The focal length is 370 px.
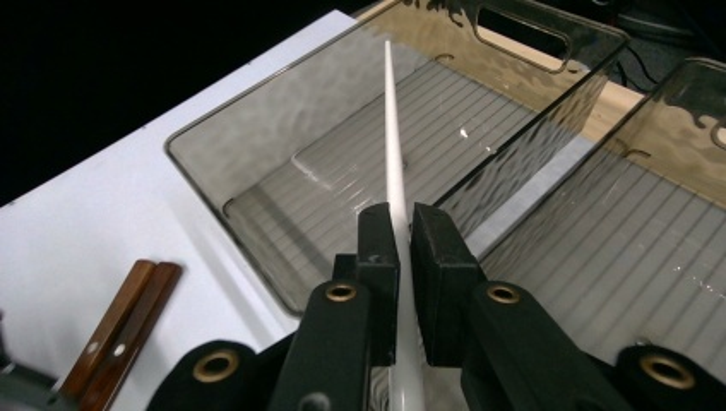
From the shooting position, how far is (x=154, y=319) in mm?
245

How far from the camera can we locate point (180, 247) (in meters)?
0.277

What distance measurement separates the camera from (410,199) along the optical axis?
10.70 inches

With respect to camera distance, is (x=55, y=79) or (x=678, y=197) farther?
(x=55, y=79)

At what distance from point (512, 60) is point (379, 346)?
299 mm

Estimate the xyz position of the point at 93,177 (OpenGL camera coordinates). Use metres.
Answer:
(-0.242, 0.027, -0.332)

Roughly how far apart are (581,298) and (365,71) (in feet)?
0.750

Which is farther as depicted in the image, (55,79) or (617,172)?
(55,79)

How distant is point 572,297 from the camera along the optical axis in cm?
21.7

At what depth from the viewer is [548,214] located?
0.682ft

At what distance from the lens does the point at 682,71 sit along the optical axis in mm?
214

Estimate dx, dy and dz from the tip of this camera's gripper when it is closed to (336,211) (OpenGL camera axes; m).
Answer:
(-0.028, 0.005, -0.162)

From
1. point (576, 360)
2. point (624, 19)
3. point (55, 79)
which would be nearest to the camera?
point (576, 360)

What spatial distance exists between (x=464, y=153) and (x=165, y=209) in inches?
9.57

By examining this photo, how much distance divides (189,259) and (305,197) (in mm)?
96

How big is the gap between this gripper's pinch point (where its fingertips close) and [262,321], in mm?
158

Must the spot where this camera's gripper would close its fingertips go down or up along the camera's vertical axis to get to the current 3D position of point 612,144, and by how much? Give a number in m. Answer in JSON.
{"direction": "up", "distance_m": 0.042}

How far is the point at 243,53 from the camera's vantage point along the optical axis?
1.581ft

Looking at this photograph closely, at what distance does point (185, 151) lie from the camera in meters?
0.243

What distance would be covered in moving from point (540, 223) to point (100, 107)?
0.459 metres

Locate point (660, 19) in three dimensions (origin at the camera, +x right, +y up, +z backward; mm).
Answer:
(1019, 640, -1262)

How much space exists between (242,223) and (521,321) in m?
0.247

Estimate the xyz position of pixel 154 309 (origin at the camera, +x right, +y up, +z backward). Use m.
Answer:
(-0.138, -0.068, -0.246)

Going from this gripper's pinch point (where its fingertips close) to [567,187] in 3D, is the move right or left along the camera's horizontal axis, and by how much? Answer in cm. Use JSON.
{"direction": "right", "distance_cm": 9.9}

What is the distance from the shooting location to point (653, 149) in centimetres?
25.4

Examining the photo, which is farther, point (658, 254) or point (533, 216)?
point (658, 254)

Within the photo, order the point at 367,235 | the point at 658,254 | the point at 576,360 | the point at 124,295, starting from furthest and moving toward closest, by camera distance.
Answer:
the point at 124,295, the point at 658,254, the point at 367,235, the point at 576,360
